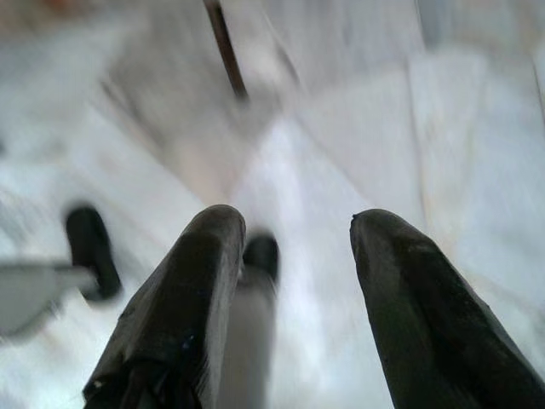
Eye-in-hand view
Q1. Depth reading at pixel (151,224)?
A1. 647 mm

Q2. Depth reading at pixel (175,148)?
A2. 645 mm

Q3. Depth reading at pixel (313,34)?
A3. 648 mm

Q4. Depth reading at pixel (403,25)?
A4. 654 mm

